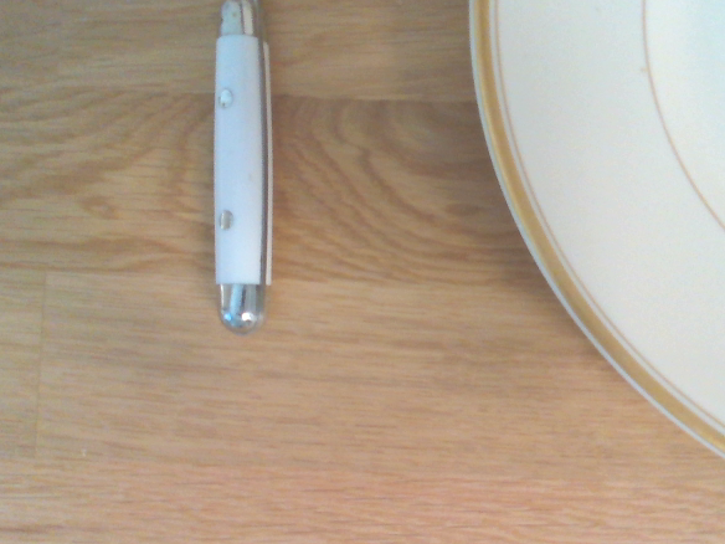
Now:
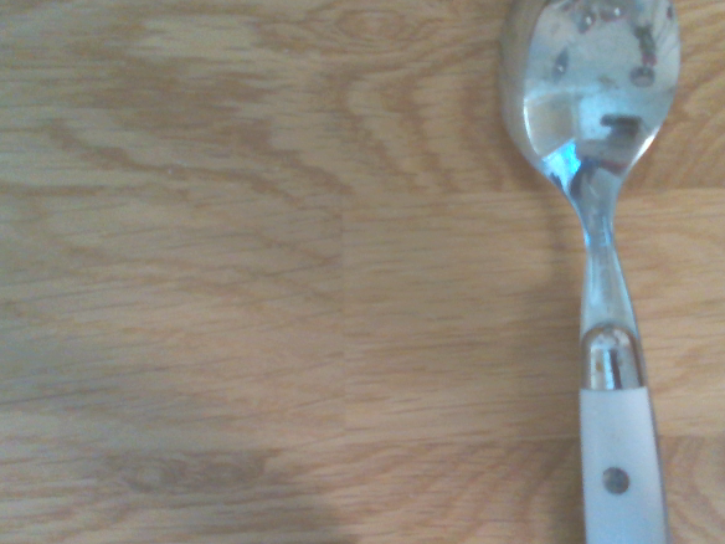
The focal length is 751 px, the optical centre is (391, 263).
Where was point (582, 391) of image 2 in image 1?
[218, 39]
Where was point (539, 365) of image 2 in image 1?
[203, 39]
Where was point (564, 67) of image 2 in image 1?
out of view
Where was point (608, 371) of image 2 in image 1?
[233, 24]
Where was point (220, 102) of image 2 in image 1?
out of view
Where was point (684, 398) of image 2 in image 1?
[308, 69]
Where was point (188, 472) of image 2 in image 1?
out of view
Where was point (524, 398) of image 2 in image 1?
[190, 62]
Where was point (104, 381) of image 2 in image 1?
out of view
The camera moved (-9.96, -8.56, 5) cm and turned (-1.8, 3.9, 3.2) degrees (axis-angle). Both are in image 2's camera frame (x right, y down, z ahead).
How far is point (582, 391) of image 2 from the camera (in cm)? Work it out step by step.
In image 1: (218, 39)
Lens distortion: small
With the camera's turn undone = (218, 39) rotated by (1.8, -3.9, -3.2) degrees = (148, 20)
Shift in x = 148 - 582 = -434 px
Pixels from centre = 148 - 391 = -243 px
Depth = (focal length * move right - pixels from centre * move ahead) / shift = (751 * (-9.96) - (-243) * 5) / (-434) = (-7479.96 - (-1215)) / (-434) = -6264.96 / (-434) = 14.4 cm
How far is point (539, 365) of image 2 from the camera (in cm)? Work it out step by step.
In image 1: (203, 39)
Lens distortion: small
With the camera's turn undone = (203, 39) rotated by (1.8, -3.9, -3.2) degrees = (132, 21)
Shift in x = 132 - 539 = -407 px
Pixels from centre = 132 - 391 = -259 px
Depth = (focal length * move right - pixels from centre * move ahead) / shift = (751 * (-9.96) - (-259) * 5) / (-407) = (-7479.96 - (-1295)) / (-407) = -6184.96 / (-407) = 15.2 cm
